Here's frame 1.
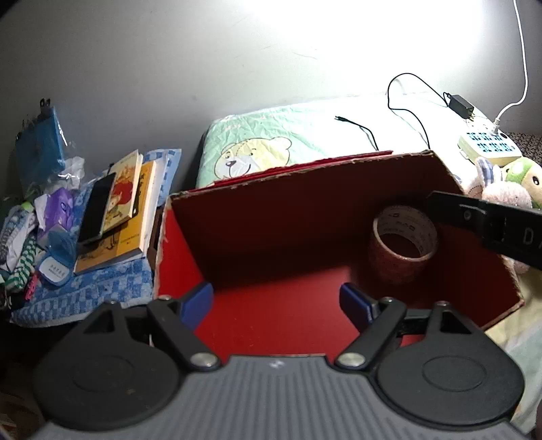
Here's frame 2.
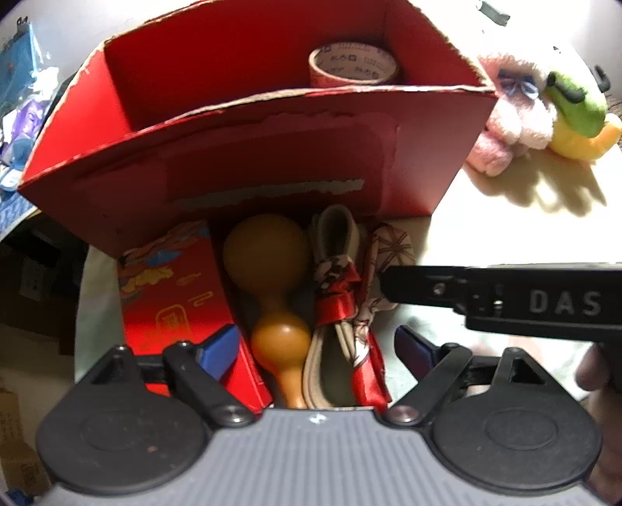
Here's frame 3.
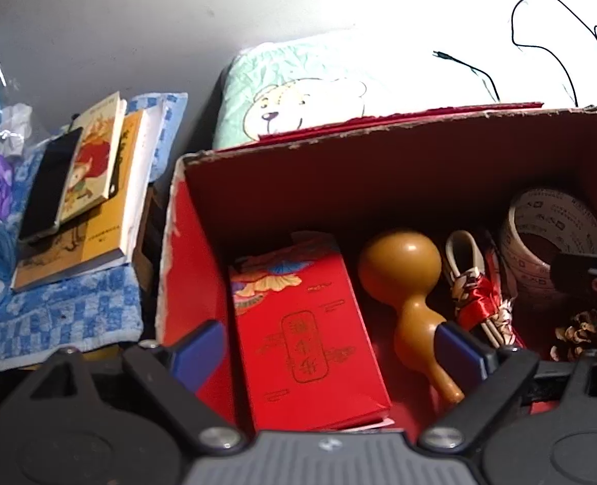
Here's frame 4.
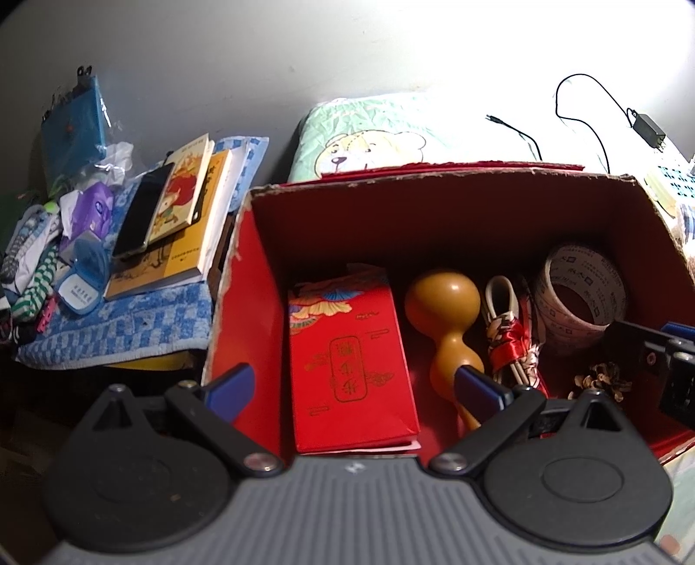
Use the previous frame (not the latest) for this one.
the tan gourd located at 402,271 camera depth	9.7 inches
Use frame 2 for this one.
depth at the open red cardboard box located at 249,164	5.7 inches
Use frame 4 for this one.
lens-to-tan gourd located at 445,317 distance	9.0 inches
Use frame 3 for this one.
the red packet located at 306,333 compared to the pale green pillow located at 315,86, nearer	the red packet
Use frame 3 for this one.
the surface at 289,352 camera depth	9.1 inches
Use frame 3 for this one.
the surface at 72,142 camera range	17.5 inches
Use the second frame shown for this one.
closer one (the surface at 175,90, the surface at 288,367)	the surface at 288,367
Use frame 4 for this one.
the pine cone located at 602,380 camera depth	7.2 inches
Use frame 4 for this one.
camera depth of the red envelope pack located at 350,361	8.6 inches
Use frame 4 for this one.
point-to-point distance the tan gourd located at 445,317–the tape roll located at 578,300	6.1 inches
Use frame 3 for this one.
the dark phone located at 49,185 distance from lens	16.2 inches
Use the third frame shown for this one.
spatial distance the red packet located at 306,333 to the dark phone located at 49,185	15.3 inches
